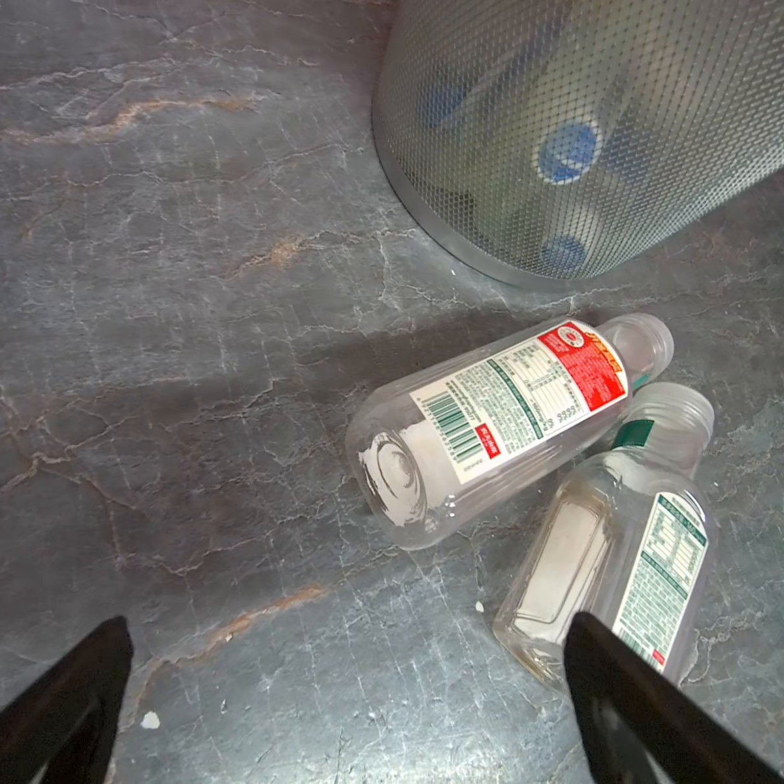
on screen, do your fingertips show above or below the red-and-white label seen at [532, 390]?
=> Below
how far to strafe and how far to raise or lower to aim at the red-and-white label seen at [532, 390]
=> Right 80 mm and up 4 mm
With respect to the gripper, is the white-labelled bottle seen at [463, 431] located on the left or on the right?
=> Right
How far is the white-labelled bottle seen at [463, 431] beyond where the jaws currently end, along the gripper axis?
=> 80 mm
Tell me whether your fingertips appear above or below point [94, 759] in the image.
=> Above
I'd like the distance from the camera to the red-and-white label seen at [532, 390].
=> 187 mm
